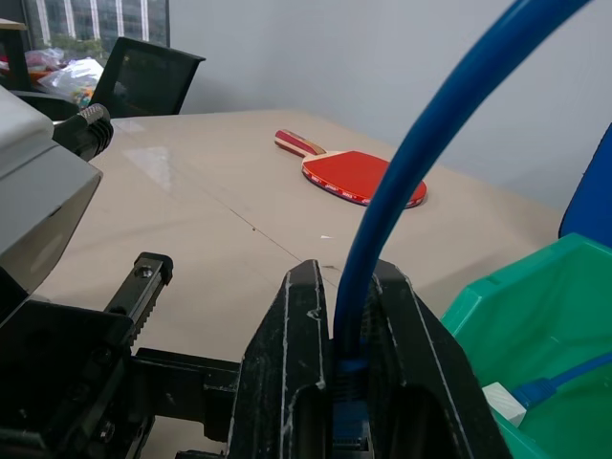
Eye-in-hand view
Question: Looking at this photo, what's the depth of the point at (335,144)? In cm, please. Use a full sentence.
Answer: From where the picture was taken, the point at (335,144) is about 62.6 cm away.

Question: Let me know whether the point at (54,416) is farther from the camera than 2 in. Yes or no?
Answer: yes

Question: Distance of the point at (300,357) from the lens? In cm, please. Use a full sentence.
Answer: The z-distance from the camera to the point at (300,357) is 6.1 cm.

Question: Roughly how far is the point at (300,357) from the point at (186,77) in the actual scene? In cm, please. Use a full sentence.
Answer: The 3D distance between the point at (300,357) and the point at (186,77) comes to 92.8 cm.

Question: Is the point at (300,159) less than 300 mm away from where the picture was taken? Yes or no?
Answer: no

